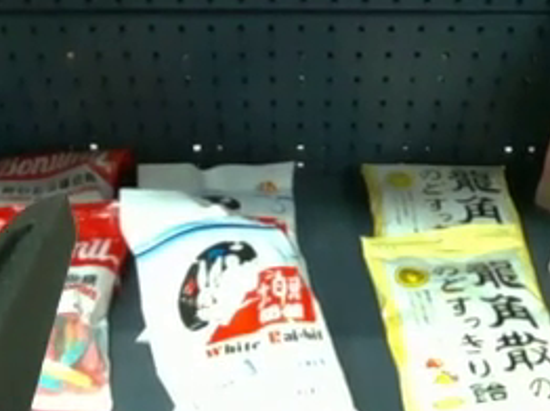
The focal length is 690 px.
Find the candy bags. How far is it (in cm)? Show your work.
Position in the image: (242, 317)
Endpoints: (146, 327), (312, 290)
Span in the image = √((312 - 146)² + (327 - 290)²) = 170 px
Physical span ≈ 11.5 cm
Depth = focal length × physical span / span in the image = 690 × 11.5 / 170 = 46.7 cm
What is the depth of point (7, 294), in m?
0.099
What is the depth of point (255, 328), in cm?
45.1
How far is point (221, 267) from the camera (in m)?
0.467
